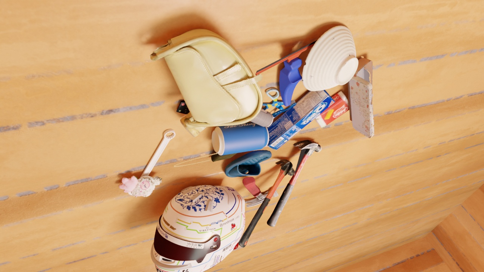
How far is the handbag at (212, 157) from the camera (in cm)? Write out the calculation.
Endpoints: (174, 165), (236, 153)
Physical size ≈ 18.0 cm
Size in pixels = √((236 - 174)² + (165 - 153)²) = 63 px
Focal length ≈ 350 px
Distance = focal length · physical size / size in pixels = 350 · 18.0 / 63 = 100.0 cm
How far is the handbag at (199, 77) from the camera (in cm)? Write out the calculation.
Endpoints: (194, 29), (244, 123)
Physical size ≈ 22.3 cm
Size in pixels = √((244 - 194)² + (123 - 29)²) = 106 px
Distance = focal length · physical size / size in pixels = 350 · 22.3 / 106 = 73.6 cm
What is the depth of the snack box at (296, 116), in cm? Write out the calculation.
Endpoints: (268, 144), (328, 93)
Physical size ≈ 22.8 cm
Size in pixels = √((328 - 268)² + (144 - 93)²) = 79 px
Distance = focal length · physical size / size in pixels = 350 · 22.8 / 79 = 101.0 cm
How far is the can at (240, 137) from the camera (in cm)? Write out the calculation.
Endpoints: (212, 142), (269, 135)
Physical size ≈ 16.0 cm
Size in pixels = √((269 - 212)² + (142 - 135)²) = 57 px
Distance = focal length · physical size / size in pixels = 350 · 16.0 / 57 = 98.2 cm
